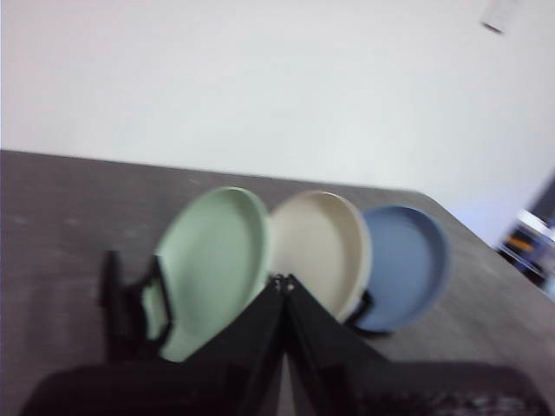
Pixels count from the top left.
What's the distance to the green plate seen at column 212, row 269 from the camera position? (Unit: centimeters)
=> 46.4
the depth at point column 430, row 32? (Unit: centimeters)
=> 86.9
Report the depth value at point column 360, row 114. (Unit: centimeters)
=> 92.9
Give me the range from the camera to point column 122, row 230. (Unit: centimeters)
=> 59.5
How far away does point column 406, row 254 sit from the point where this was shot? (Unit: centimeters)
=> 59.4
